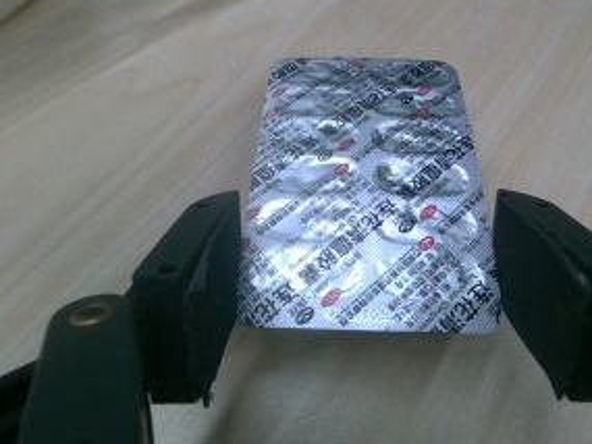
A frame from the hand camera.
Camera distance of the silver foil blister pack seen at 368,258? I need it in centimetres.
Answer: roughly 9.2 cm
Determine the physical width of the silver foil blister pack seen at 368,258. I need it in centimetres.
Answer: roughly 5.1 cm
